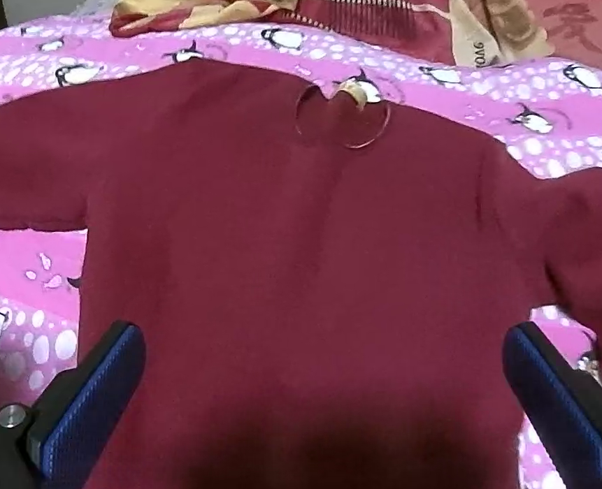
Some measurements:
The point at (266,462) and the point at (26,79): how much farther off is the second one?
14.2 centimetres

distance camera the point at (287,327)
25.5 centimetres

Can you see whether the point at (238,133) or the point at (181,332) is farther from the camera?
The point at (238,133)

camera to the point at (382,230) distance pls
28.9 centimetres

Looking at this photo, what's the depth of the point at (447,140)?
33.7 centimetres

